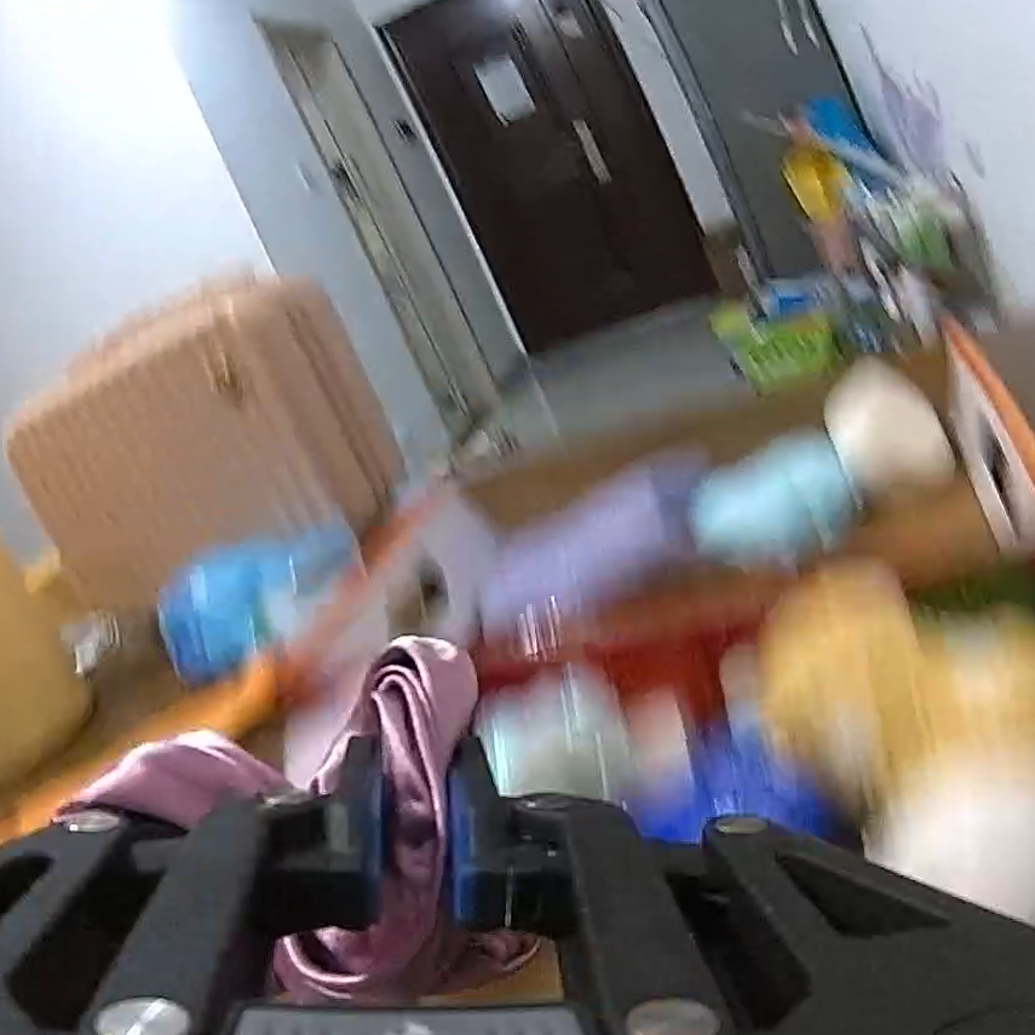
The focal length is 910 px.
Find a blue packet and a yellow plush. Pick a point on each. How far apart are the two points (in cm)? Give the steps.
Blue packet: pixel (229, 596), depth ~ 61.2 cm
Yellow plush: pixel (919, 680), depth ~ 21.9 cm
Offset in the image plane ~ 26.5 cm
Depth offset = 61.2 - 21.9 = 39.3 cm
Total distance = sqrt(offset in the image plane**2 + depth offset**2) = sqrt(26.5**2 + 39.3**2) = 47.4 cm
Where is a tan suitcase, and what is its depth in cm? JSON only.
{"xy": [193, 414], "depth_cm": 67.8}
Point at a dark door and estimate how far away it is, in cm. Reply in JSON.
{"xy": [556, 148], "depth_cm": 438.8}
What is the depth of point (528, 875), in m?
0.092
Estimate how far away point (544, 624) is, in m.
0.483
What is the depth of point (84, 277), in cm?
303.1
